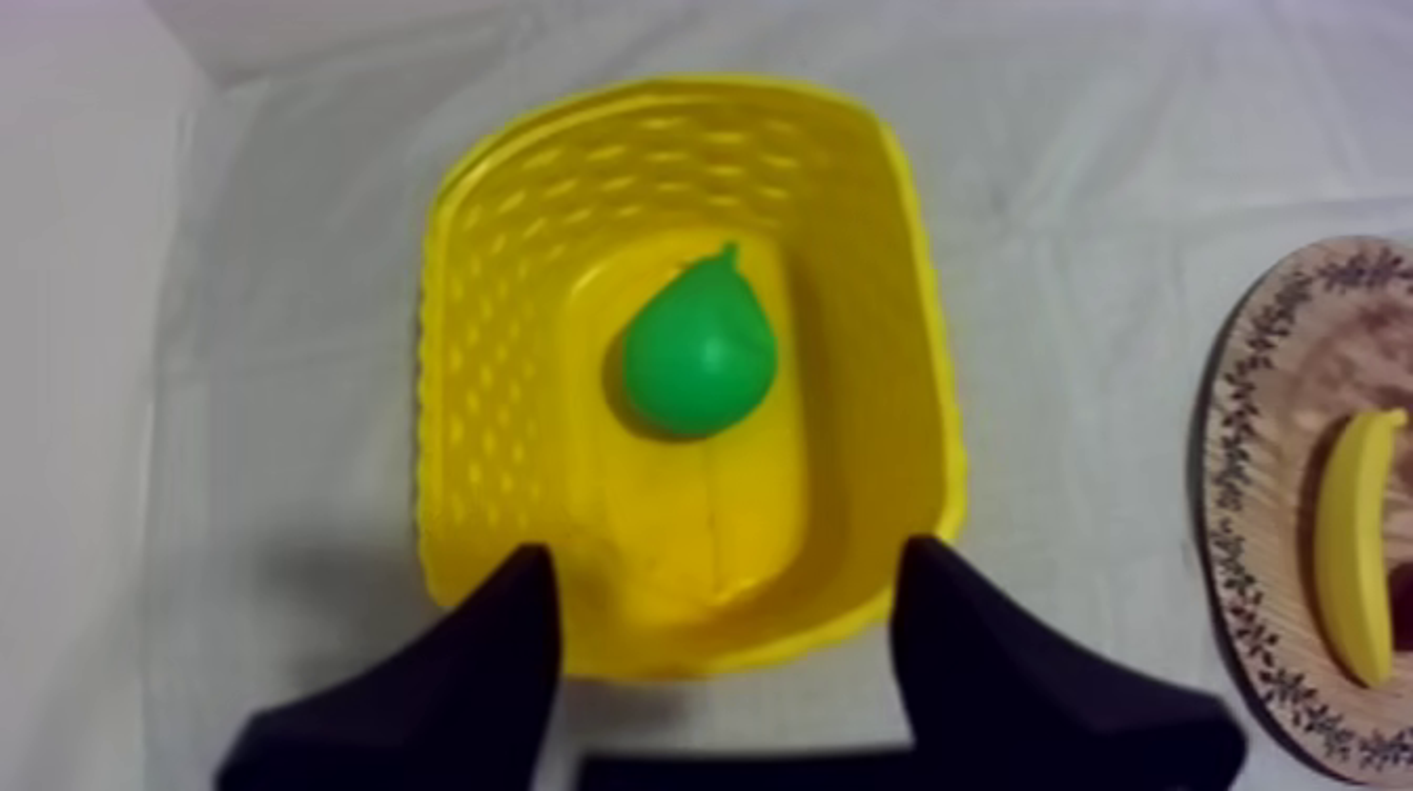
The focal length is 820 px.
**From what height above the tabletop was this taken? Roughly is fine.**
381 mm

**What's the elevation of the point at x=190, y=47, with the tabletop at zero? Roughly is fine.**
51 mm

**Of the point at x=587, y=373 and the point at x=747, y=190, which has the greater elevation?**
The point at x=747, y=190

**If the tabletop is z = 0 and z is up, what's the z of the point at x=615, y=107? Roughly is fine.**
105 mm

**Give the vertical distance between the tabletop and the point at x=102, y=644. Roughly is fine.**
25 mm

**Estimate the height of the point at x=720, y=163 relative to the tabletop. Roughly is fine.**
56 mm

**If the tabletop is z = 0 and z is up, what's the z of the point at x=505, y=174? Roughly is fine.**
93 mm

